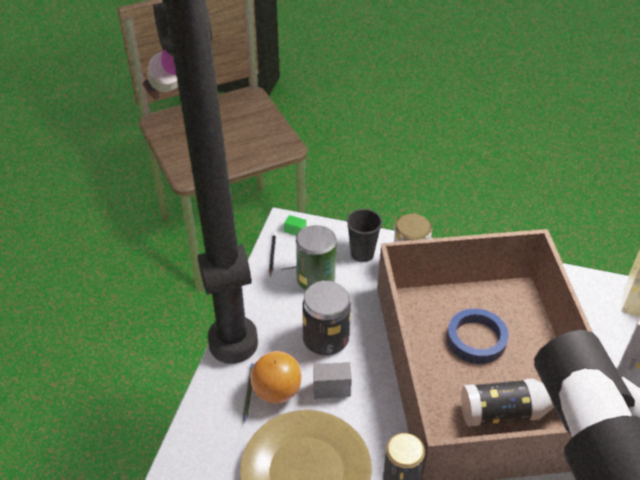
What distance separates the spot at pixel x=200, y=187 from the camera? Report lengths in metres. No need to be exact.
About 1.1 m
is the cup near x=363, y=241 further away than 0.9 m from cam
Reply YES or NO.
YES
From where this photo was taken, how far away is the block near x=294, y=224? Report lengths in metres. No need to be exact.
About 1.6 m
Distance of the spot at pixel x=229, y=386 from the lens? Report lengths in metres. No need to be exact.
About 1.3 m
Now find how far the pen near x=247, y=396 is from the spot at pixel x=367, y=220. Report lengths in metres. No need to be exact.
About 0.4 m
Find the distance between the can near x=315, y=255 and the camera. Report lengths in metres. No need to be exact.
About 1.4 m
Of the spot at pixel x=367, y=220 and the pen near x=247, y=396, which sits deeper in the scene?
The spot at pixel x=367, y=220
